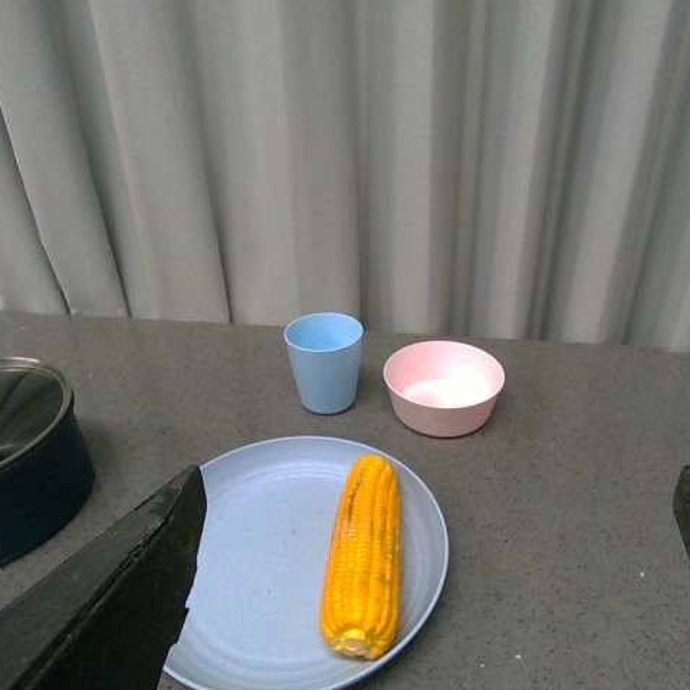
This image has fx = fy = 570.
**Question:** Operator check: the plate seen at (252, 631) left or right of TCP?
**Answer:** left

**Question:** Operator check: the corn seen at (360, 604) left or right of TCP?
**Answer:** left

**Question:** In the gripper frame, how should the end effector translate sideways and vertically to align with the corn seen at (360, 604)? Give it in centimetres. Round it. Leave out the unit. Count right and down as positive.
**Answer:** (-2, 23)

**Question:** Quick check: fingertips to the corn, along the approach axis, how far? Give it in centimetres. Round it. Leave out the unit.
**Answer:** 14

